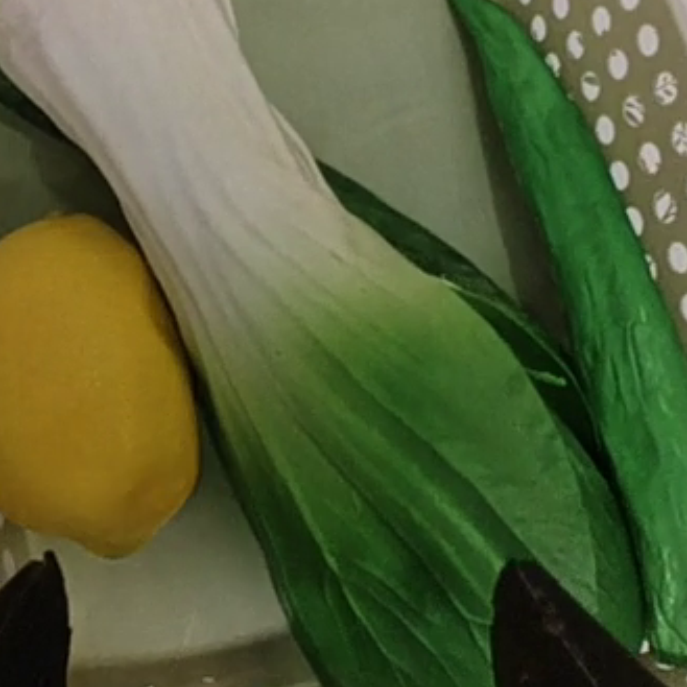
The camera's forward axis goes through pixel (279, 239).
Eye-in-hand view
the fingertips are the origin. camera axes are x right, y down, z forward. where is the long dark green toy cucumber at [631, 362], in cm?
(9.3, -1.9, 7.8)
